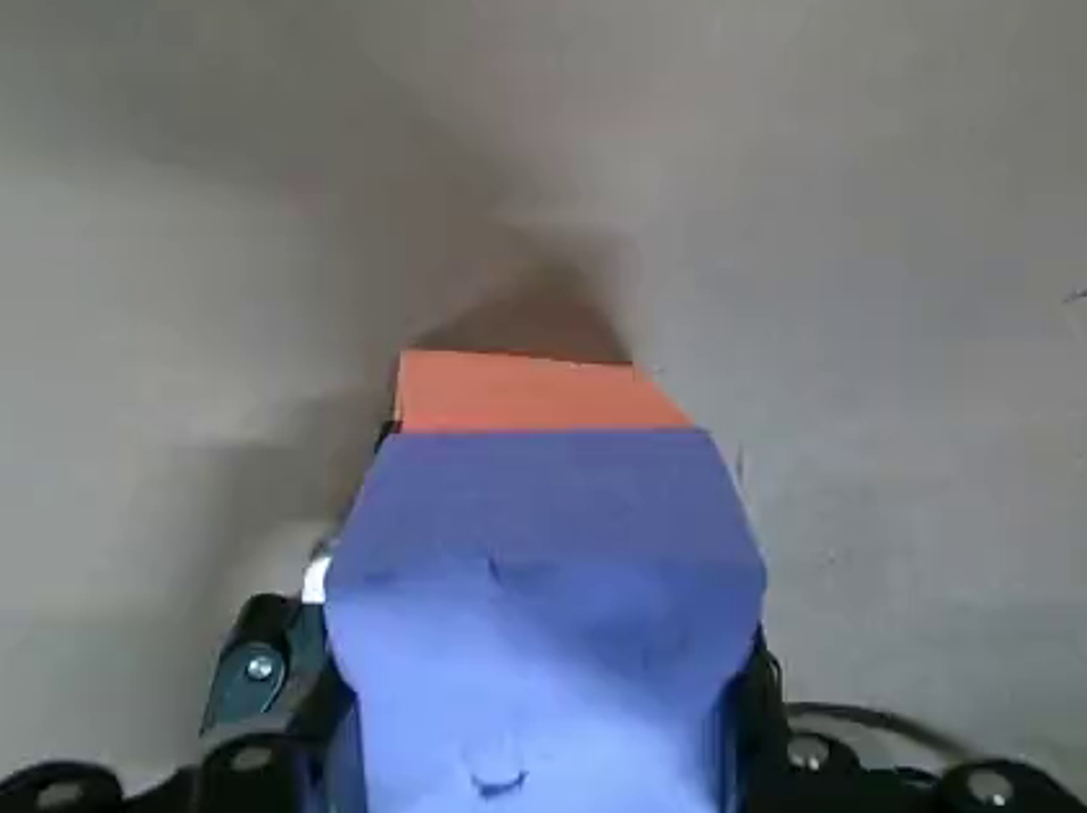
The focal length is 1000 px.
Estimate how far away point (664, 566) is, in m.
0.129
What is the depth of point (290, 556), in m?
0.253
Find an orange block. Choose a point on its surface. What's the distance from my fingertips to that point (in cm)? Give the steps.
Where the fingertips would meet: at (560, 654), depth ≈ 15.6 cm
Orange block: at (447, 391), depth ≈ 21.4 cm
Forward = object depth - fingertip depth = 21.4 - 15.6 = 5.8 cm
Right of the fingertips ≈ -2.7 cm
Down from the fingertips ≈ -3.6 cm
Distance = sqrt(forward^2 + right^2 + down^2) = sqrt(5.8^2 + (-2.7)^2 + (-3.6)^2) = 7.3 cm
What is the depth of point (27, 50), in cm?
21.9
